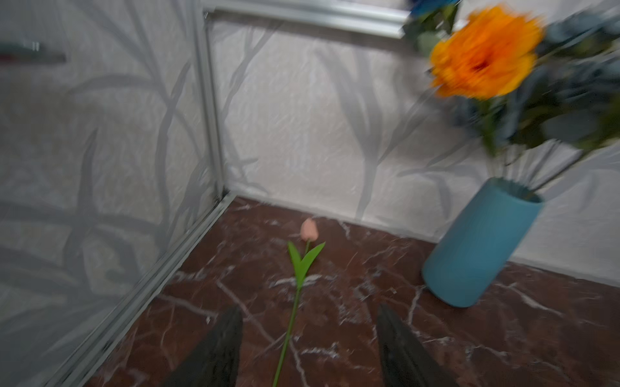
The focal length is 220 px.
Query: Before grasping, the arm should get the tall blue ceramic vase into the image centre. Should the camera yaw right or left?
Result: right
Query: To reach the tall blue ceramic vase from the image centre, should the gripper move towards or away from the image's left edge?
Result: away from
